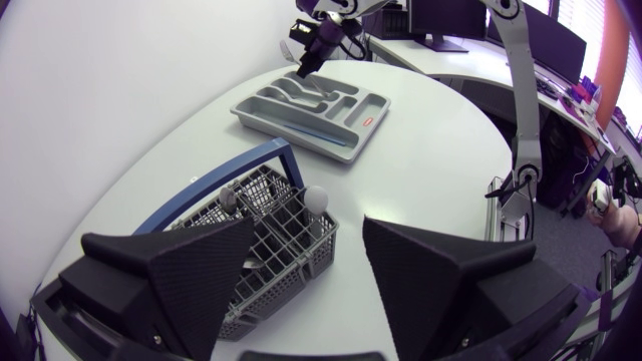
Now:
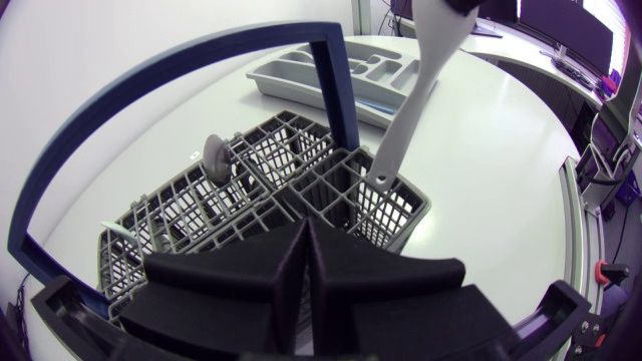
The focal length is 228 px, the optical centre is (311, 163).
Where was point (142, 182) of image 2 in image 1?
[148, 200]
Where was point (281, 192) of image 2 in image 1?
[265, 217]
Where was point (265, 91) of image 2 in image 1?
[245, 123]
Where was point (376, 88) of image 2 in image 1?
[332, 126]
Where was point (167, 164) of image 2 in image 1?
[170, 186]
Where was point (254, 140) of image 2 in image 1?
[245, 184]
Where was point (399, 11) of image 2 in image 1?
[369, 29]
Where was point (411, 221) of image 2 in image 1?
[330, 232]
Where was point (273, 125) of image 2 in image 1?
[257, 174]
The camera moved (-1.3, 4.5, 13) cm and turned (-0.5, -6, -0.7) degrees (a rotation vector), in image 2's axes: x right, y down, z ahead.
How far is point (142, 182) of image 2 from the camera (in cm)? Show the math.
Match in image 1: (148, 200)
Lens distortion: too large to triangulate
Depth by eye ≈ 34.9 cm
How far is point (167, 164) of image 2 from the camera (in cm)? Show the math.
Match in image 1: (170, 186)
Lens distortion: too large to triangulate
Depth by eye ≈ 37.2 cm
